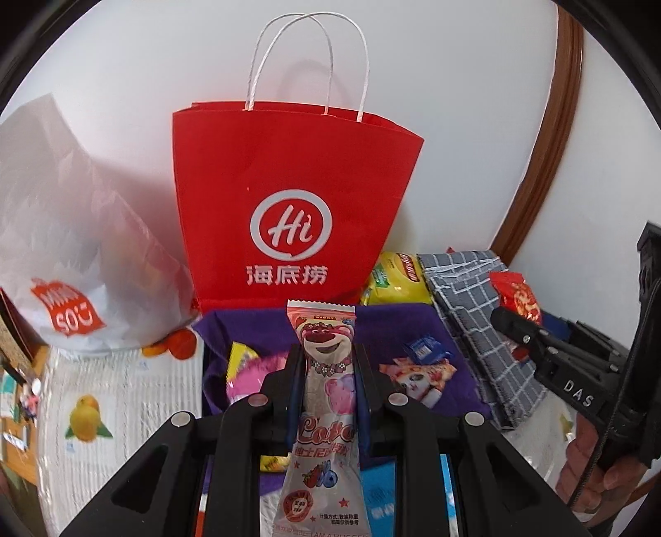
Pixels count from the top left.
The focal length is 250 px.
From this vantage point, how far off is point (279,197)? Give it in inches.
8.8 inches
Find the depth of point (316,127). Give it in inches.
7.1 inches
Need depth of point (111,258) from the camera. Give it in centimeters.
17.3 centimeters
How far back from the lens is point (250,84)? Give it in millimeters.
217 millimeters
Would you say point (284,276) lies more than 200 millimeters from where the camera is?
yep
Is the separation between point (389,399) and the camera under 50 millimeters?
nope
